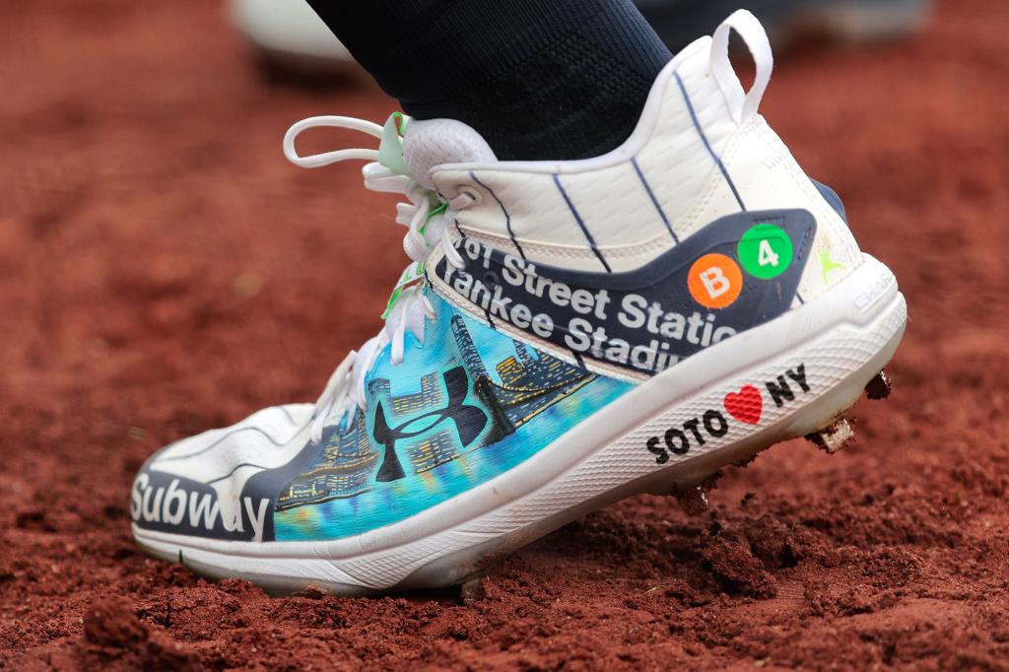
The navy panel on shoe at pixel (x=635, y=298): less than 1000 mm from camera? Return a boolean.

True

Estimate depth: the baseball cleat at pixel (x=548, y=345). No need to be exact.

About 697 mm from the camera.

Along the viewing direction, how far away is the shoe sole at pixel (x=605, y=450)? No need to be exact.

It's about 690 mm away.

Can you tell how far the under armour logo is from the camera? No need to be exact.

Estimated at 717 mm.

